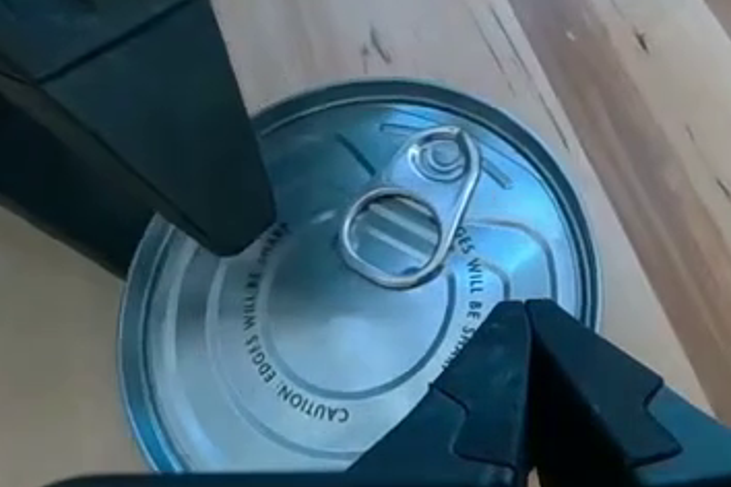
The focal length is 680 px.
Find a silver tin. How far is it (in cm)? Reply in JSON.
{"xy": [281, 358], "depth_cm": 11.2}
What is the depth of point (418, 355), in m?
0.111
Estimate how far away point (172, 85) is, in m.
0.090
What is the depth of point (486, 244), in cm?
11.7
